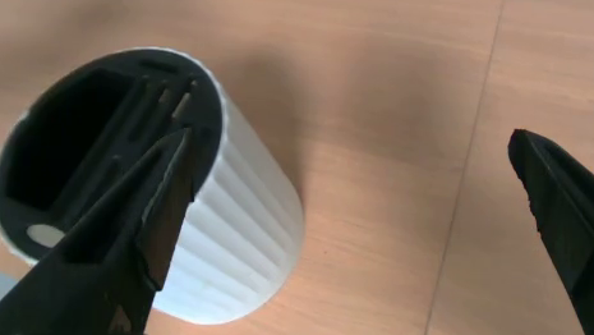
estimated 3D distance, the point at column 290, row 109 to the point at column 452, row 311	29.0 centimetres
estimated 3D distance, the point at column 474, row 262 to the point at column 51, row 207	35.0 centimetres
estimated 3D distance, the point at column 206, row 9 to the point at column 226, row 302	45.6 centimetres
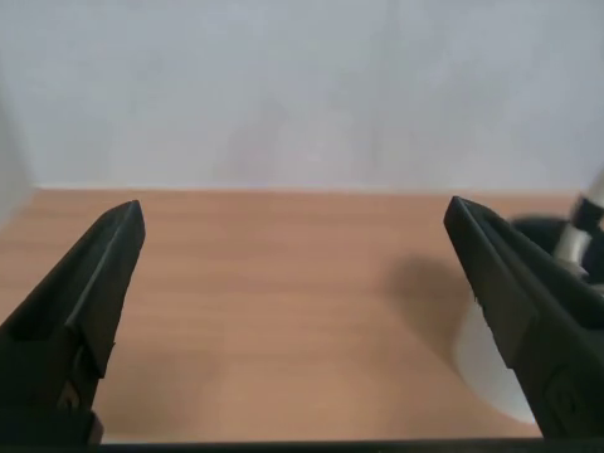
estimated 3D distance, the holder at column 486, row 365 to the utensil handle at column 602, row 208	22.5 centimetres
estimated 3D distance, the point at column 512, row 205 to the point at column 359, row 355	60.1 centimetres
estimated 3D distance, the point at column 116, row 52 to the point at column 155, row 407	67.0 centimetres
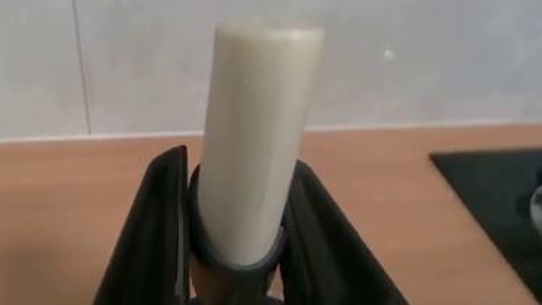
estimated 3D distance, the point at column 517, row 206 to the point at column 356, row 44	31.3 centimetres
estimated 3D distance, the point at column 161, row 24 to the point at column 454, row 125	57.0 centimetres
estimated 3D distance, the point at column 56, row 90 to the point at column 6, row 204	19.3 centimetres
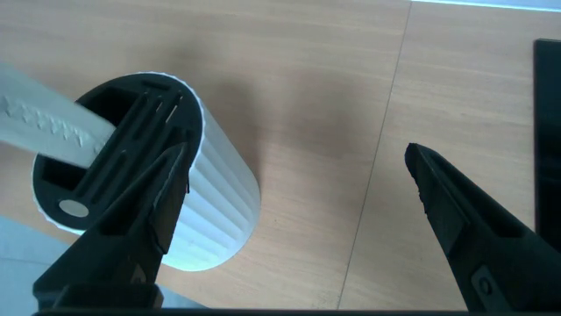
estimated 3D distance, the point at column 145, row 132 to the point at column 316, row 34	43.6 centimetres
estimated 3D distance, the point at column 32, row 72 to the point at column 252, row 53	54.3 centimetres
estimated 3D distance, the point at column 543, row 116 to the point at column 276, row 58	43.7 centimetres
